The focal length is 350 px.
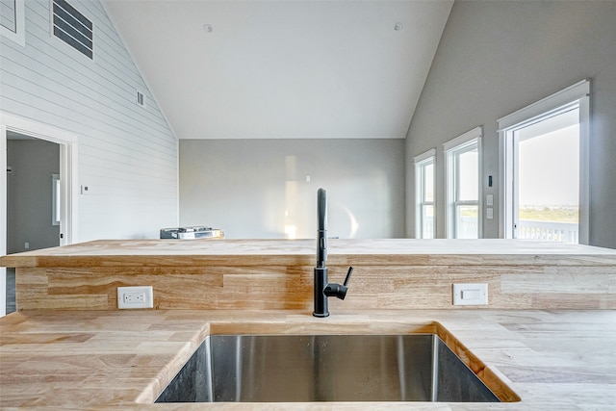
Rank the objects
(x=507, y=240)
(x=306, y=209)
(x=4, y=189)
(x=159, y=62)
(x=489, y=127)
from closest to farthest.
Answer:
(x=507, y=240) < (x=4, y=189) < (x=489, y=127) < (x=159, y=62) < (x=306, y=209)

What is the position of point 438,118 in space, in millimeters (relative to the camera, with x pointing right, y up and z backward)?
(1896, 1259, -5055)

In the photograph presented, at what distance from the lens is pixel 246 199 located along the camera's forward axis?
6.89 meters

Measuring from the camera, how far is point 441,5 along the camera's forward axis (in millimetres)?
4453

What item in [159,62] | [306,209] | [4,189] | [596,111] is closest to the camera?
[596,111]

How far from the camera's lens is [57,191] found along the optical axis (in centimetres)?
685

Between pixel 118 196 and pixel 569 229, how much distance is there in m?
5.35

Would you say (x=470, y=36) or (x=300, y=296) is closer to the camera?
(x=300, y=296)

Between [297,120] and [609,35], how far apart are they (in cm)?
478

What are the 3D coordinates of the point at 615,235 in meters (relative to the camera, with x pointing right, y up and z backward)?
(1.85, -0.18, -2.09)

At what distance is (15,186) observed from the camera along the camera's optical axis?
674 centimetres

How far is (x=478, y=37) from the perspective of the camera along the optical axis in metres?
3.79

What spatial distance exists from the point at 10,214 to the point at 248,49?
228 inches

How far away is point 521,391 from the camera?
59 cm

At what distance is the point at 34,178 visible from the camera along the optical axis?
677 centimetres

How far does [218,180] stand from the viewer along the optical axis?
6.94 m

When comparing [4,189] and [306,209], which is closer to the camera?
[4,189]

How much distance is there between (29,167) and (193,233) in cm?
419

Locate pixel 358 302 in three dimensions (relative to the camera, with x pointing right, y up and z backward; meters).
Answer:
(0.15, -0.28, -1.02)

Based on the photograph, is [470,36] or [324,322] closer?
[324,322]

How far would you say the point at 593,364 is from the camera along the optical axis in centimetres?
69

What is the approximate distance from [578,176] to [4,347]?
10.4 ft

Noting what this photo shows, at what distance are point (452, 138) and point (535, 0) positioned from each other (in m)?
1.87
